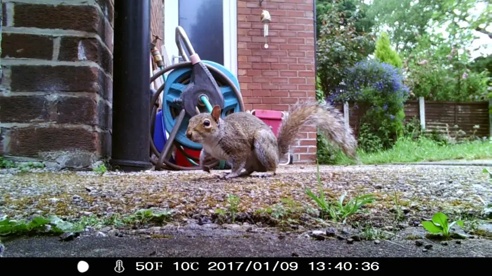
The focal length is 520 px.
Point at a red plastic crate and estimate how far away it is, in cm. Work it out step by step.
Position in the image: (270, 118)
Edges: (254, 109), (280, 123)
Apparent size = sqrt((280 - 254)^2 + (123 - 109)^2) = 30 px
Physical size: about 17.2 cm
Depth = focal length * physical size / apparent size = 520 * 17.2 / 30 = 298.1 cm
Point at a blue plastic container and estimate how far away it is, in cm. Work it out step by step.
Position in the image: (160, 134)
Edges: (157, 113), (170, 161)
Apparent size = sqrt((170 - 157)^2 + (161 - 113)^2) = 50 px
Physical size: about 27.7 cm
Depth = focal length * physical size / apparent size = 520 * 27.7 / 50 = 288.1 cm
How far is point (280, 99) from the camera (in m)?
3.539
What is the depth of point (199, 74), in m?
2.729
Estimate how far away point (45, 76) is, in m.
1.877
